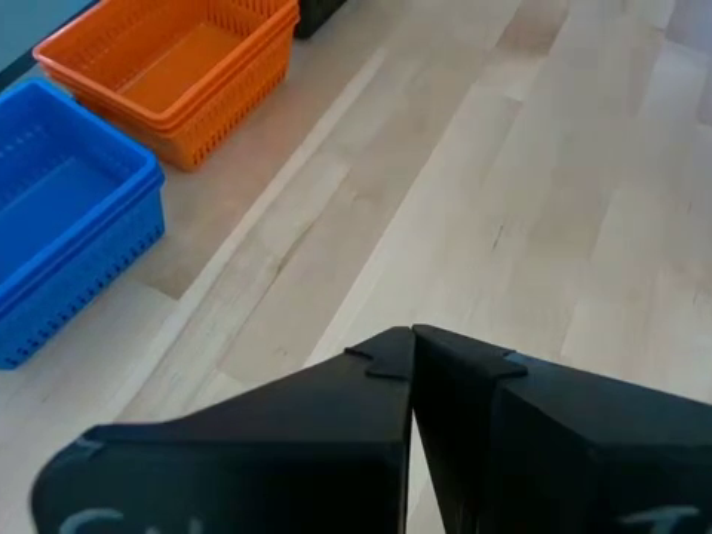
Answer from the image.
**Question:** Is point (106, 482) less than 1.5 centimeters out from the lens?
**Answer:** No

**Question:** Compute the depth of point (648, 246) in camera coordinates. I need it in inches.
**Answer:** Around 14.3 inches

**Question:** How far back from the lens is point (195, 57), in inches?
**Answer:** Around 17.3 inches

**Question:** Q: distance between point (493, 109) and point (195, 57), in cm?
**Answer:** Around 27.6 centimeters

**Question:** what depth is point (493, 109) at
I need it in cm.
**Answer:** Around 43.4 centimeters

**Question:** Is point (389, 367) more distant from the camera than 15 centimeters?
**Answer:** No

